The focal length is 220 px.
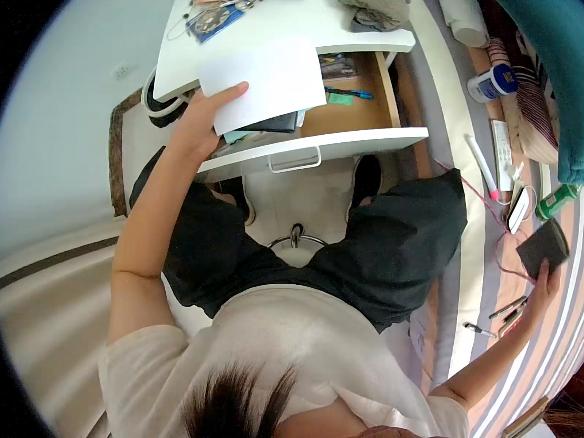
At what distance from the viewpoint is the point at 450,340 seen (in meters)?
0.359

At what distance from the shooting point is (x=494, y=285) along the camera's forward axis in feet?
1.041

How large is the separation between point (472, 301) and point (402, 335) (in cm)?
54.9

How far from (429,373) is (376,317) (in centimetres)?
34.7

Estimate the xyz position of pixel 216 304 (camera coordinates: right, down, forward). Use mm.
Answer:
(-152, 163, 398)

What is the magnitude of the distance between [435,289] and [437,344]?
0.153 m

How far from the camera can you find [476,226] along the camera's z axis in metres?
0.310

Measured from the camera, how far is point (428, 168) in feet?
1.204

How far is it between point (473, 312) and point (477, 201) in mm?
250

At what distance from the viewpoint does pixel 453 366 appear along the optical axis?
0.347 metres

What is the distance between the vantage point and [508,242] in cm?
29.7

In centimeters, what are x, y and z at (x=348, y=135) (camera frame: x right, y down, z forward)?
(7.8, -12.2, 30.2)

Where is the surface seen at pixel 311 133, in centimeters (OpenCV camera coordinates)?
(3.5, -17.6, 43.2)

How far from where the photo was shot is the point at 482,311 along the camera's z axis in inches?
12.93

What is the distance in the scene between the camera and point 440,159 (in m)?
0.324

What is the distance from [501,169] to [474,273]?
8.54 inches

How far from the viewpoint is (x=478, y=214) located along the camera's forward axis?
1.001 ft
